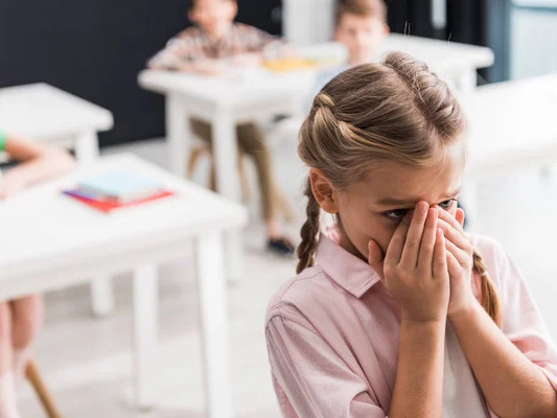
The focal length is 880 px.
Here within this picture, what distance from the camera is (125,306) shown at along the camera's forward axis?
10.1 ft

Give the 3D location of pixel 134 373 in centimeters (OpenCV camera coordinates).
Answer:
(-40, 46, 247)

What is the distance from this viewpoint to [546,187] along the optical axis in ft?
13.2

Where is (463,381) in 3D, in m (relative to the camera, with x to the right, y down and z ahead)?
(0.20, 0.19, 0.96)

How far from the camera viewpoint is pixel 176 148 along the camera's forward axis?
3438mm

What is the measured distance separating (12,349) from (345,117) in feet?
4.89

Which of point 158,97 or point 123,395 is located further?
point 158,97

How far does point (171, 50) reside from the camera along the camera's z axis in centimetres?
366

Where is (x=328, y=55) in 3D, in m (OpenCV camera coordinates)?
(0.21, -0.65, 3.73)

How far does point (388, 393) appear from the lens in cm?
94

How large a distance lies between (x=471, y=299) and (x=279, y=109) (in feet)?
7.87

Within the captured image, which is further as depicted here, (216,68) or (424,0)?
(424,0)

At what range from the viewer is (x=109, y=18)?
4.92 m

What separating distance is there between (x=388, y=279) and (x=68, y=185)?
1439mm

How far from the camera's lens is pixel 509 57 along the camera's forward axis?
15.2ft

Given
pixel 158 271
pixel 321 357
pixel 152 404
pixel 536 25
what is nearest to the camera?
pixel 321 357

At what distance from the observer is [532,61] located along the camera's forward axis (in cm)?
458

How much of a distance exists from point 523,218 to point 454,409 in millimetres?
2817

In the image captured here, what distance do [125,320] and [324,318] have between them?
2.13 metres

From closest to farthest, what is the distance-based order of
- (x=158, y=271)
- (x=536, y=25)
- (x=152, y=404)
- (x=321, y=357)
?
(x=321, y=357), (x=152, y=404), (x=158, y=271), (x=536, y=25)

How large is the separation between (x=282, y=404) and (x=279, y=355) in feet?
0.29

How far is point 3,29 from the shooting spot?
467 cm

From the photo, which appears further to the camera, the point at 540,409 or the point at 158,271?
the point at 158,271
